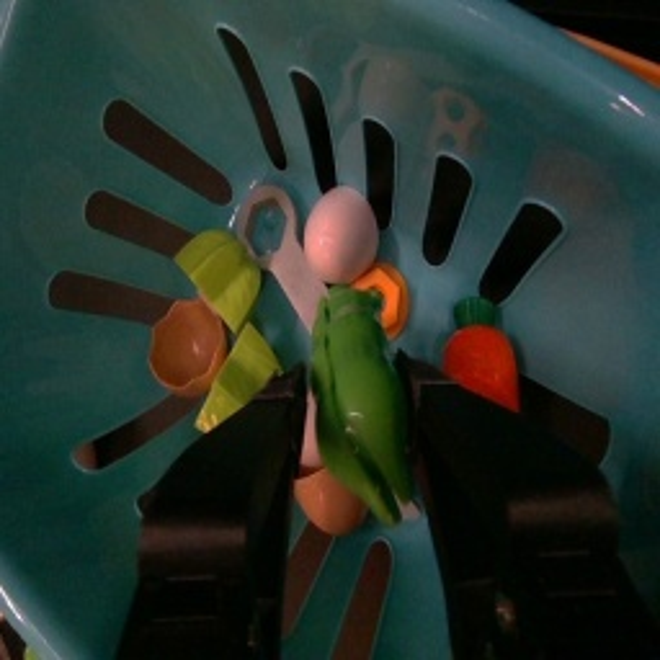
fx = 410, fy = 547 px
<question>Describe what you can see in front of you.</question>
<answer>A teal plastic basket with long slots holds several toy items, including a whole pale egg, two brown eggshell halves, yellow-green pieces and an orange-red carrot with a green top. There is also a pale wrench-shaped toy and an orange ring shaped like a nut. Two dark gripper fingers reach in from the bottom, with a green pod-like toy between them.</answer>
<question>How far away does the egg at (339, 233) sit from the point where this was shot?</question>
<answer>about 19.6 cm</answer>
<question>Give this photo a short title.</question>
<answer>Gripper Over a Basket of Toys</answer>
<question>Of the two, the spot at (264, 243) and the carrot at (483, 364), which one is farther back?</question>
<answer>the spot at (264, 243)</answer>
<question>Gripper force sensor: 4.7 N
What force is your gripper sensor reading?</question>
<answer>My gripper force sensor reads 4.7 N.</answer>
